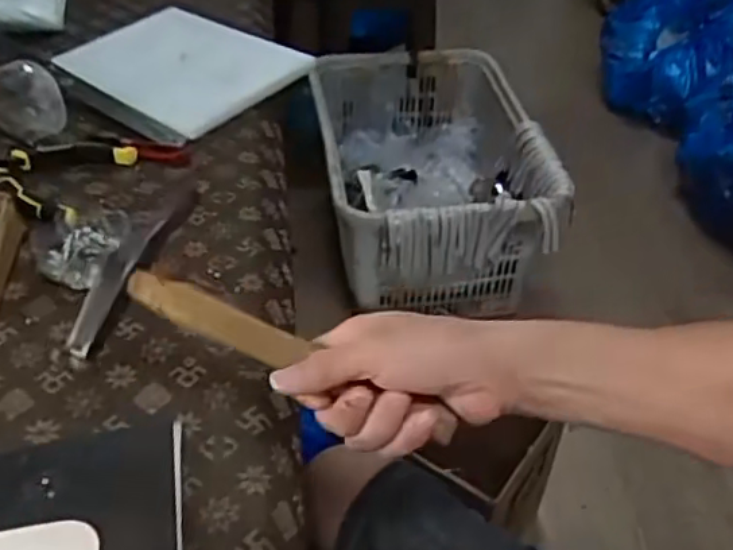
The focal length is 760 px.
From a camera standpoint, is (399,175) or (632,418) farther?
(399,175)

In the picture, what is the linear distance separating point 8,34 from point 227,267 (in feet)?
1.61

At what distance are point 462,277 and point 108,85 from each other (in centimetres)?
80.7

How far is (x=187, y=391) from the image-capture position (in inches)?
21.34

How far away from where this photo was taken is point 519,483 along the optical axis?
1031 mm

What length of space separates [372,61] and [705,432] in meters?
1.50

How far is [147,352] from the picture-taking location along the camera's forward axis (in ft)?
1.88

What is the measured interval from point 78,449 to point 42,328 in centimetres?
12.4

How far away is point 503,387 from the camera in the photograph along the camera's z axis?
17.10 inches

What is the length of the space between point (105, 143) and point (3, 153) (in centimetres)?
9.1

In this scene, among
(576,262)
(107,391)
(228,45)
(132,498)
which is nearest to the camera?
(132,498)

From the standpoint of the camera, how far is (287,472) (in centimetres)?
51.7

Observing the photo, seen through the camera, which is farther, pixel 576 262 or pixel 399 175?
pixel 576 262

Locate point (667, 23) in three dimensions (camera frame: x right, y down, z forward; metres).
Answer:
(0.901, -0.753, 2.229)

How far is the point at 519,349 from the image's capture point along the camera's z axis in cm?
42.7

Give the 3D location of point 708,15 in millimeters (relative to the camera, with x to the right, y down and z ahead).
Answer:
(1010, -767, 2195)

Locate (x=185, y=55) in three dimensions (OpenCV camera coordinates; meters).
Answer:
(-0.216, -0.261, 0.918)

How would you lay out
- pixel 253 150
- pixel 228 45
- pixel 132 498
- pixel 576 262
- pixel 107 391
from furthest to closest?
pixel 576 262 > pixel 228 45 > pixel 253 150 > pixel 107 391 > pixel 132 498

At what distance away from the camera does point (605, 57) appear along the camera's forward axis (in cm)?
225.0

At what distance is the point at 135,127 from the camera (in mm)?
806

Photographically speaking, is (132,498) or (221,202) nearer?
(132,498)

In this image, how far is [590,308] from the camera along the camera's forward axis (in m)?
2.19

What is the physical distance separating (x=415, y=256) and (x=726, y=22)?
141.9 cm
